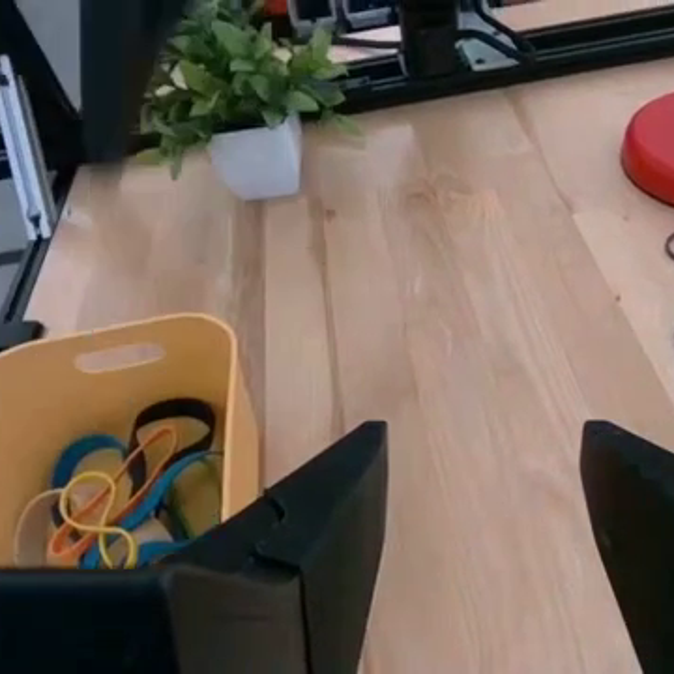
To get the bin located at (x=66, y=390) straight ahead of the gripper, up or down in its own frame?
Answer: down
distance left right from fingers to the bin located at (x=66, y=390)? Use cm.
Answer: left by 20.6 centimetres
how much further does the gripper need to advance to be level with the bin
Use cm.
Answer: about 20.1 centimetres
